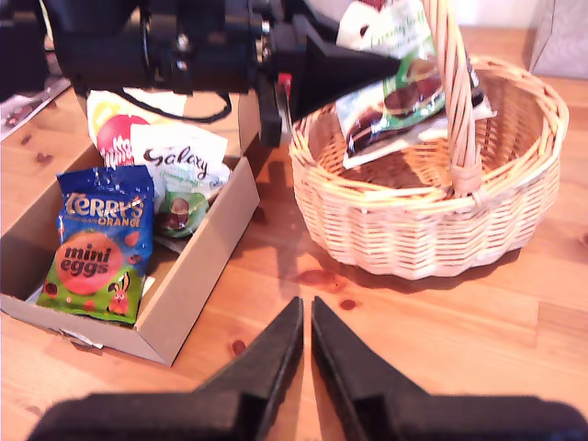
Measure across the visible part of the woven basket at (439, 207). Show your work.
Real size ~ 22.2 cm
Edges: (335, 258), (525, 71)
Size in pixels = sqrt((525 - 335)**2 + (258 - 71)**2) = 267 px
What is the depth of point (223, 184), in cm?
41.4
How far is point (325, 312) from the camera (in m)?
0.12
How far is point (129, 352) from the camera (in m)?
0.36
